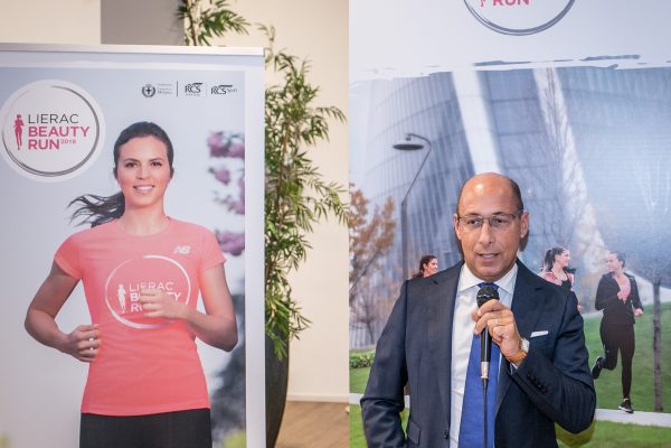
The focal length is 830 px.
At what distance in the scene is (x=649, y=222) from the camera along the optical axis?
2.80 m

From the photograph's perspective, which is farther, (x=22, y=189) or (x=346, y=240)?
(x=346, y=240)

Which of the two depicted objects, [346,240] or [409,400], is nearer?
[409,400]

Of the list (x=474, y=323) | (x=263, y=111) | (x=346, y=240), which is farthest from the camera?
(x=346, y=240)

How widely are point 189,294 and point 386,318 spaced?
81 cm

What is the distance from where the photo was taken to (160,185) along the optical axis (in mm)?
3236

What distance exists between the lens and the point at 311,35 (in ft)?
23.6

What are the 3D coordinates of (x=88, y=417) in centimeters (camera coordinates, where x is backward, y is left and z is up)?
(-319, 94, -74)

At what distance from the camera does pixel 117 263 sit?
321 centimetres

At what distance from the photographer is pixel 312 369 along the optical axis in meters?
7.25

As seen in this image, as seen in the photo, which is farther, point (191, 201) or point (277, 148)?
point (277, 148)

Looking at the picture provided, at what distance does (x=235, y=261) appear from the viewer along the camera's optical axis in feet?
10.7

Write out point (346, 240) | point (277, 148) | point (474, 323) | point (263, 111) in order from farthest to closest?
point (346, 240) → point (277, 148) → point (263, 111) → point (474, 323)

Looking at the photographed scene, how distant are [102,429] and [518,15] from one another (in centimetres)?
215

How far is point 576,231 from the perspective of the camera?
2.82 m

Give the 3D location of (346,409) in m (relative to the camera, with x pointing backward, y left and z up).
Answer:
(-6.95, -0.09, -1.54)

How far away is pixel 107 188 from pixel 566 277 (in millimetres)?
1747

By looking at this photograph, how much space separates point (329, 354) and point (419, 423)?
14.5 ft

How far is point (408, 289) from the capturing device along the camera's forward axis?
9.49ft

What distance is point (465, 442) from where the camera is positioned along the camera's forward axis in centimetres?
271

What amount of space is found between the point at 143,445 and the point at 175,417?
15 cm

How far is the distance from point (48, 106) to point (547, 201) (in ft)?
6.29

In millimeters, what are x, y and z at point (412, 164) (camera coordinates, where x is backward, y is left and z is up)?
(-2877, -265, 207)
